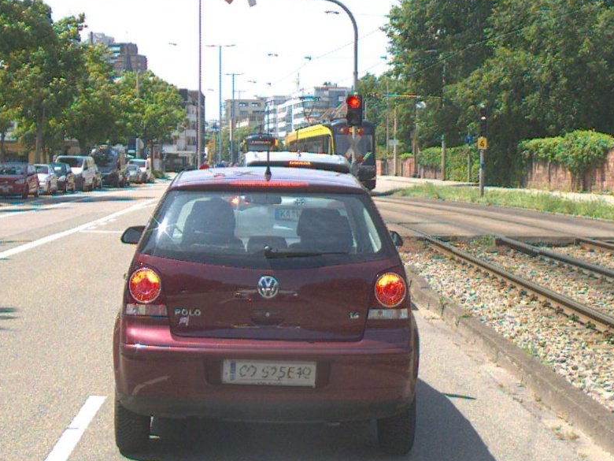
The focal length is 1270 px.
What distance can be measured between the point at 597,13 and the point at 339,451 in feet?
214

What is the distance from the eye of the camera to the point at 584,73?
69074 mm

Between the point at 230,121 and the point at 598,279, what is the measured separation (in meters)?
52.5

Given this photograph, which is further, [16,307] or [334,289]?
[16,307]

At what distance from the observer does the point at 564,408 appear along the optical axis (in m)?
8.40

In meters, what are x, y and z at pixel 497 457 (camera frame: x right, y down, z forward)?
(1.02, 1.15, 6.89)

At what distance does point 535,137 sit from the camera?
237 feet

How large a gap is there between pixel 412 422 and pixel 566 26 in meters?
63.7

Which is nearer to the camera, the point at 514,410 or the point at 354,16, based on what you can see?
the point at 514,410

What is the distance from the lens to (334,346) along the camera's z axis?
20.7ft

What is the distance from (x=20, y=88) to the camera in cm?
6406

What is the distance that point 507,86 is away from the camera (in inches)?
2746

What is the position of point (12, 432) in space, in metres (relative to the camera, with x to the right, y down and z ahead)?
(-1.63, 1.05, 7.02)

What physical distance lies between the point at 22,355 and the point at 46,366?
650 millimetres

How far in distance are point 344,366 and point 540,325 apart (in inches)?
262

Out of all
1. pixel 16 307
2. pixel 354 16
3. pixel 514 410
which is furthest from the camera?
pixel 354 16

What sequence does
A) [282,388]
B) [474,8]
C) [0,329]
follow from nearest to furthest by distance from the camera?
[282,388]
[0,329]
[474,8]

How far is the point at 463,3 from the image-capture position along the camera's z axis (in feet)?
238

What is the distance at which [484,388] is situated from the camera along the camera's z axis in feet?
29.7

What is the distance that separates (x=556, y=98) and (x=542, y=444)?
205 ft

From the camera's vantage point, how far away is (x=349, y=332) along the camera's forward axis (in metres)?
6.40

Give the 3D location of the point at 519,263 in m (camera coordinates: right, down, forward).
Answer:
(3.34, 0.49, 20.13)

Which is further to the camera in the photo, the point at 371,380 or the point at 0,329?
the point at 0,329
